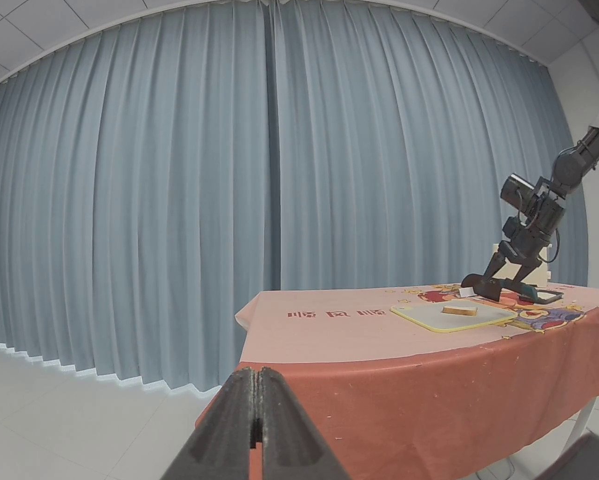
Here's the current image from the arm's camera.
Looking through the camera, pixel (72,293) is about 1.1 metres away.
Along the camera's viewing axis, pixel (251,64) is 1.4 metres out.
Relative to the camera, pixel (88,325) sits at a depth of 1.1 metres.
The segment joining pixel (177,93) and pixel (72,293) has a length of 1.5 metres.
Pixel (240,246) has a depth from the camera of 1.3 metres.
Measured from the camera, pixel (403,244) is 1.4 metres away.
